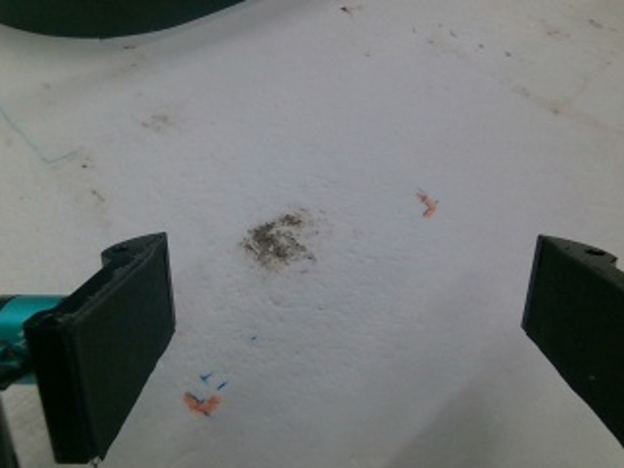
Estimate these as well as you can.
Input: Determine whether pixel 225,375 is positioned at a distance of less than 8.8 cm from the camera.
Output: no
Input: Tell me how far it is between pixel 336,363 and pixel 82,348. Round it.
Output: 7 cm
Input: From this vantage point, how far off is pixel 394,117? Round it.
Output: 18 cm
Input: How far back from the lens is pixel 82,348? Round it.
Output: 6 cm
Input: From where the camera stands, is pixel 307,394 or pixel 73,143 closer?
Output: pixel 307,394
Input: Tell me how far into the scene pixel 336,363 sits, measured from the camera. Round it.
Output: 12 cm
